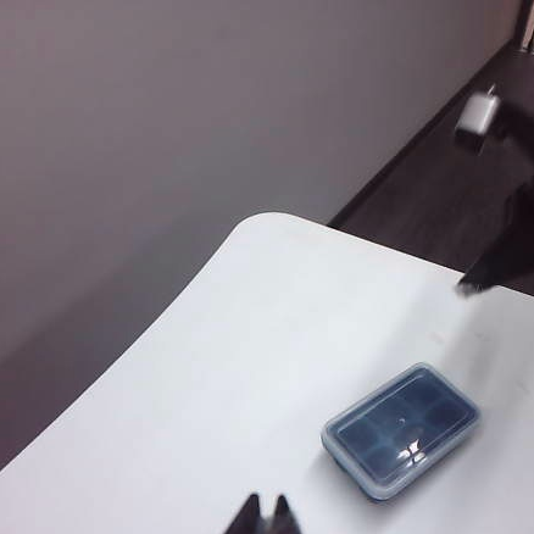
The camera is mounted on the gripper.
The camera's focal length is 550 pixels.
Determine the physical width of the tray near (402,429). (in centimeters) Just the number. 6.8
